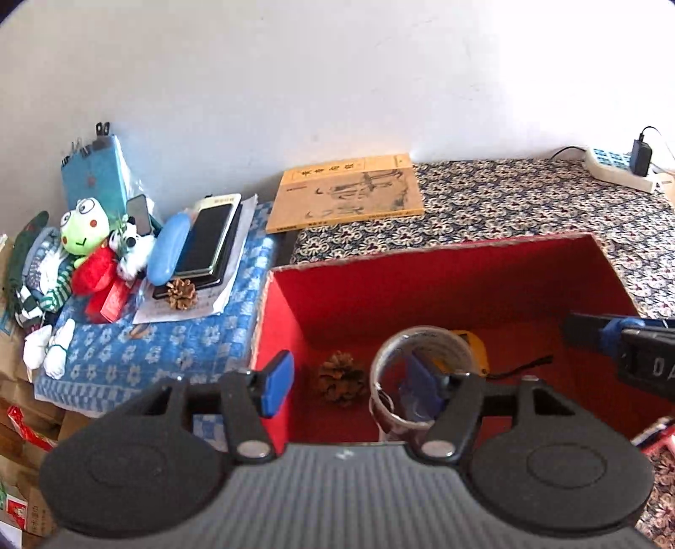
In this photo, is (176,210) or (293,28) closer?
(293,28)

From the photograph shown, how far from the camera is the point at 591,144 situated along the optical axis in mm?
474

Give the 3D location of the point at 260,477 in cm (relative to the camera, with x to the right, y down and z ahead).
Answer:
(-1.7, 3.8, 5.0)

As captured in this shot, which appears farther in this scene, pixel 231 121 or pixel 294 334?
pixel 231 121

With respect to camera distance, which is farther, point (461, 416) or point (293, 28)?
point (293, 28)

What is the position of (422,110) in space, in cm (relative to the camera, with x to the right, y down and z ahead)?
(13.3, -30.5, 49.2)

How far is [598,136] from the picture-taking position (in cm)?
45.5

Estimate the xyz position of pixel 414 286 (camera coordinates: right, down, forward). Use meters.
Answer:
(0.057, 0.005, 0.265)

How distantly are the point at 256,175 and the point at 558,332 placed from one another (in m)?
0.59

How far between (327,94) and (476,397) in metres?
0.54

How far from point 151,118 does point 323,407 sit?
0.63 meters

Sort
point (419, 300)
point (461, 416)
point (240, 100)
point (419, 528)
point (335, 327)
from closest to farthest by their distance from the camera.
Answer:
1. point (419, 528)
2. point (461, 416)
3. point (419, 300)
4. point (335, 327)
5. point (240, 100)

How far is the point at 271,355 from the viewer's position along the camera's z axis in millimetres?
227

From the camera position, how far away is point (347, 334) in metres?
0.32

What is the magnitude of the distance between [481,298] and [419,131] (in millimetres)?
384

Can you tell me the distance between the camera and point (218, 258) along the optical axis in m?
0.48

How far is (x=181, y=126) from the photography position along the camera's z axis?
1.676 feet

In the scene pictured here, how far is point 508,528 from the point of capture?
34 mm

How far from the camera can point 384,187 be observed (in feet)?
1.64

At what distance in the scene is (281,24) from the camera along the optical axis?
381 millimetres

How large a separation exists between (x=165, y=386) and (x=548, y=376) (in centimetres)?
32.4

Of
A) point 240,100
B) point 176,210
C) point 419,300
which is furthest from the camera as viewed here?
point 176,210

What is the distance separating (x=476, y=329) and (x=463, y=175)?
0.32m
